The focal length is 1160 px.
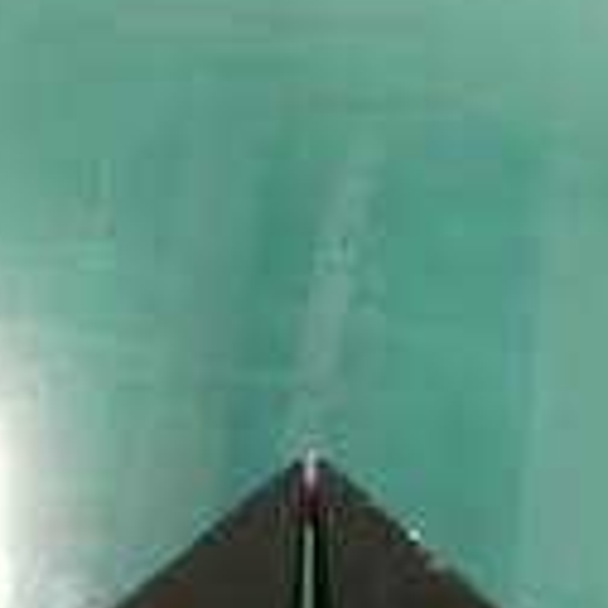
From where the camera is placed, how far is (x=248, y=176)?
1.375 ft

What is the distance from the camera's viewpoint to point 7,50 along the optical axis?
1.371 ft

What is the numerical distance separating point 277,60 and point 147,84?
50mm

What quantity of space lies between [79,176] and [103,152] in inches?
0.57

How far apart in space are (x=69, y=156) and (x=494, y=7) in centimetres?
18.2

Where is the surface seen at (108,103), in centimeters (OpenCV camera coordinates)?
(-7.0, -7.2, 41.9)

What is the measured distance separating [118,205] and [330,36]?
11.0 centimetres

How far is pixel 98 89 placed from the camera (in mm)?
420

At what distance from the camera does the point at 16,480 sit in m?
0.359

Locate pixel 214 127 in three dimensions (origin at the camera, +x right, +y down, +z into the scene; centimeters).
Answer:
(-3.2, -6.4, 42.4)

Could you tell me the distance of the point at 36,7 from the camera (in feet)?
1.399

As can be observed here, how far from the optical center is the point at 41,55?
42.0 cm

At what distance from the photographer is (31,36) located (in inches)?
16.60

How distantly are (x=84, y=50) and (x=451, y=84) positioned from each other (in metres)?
0.139

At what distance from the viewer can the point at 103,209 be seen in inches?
15.87

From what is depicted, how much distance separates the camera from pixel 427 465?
1.253 ft

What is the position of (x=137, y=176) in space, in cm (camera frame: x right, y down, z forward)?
(-5.9, -4.5, 41.2)
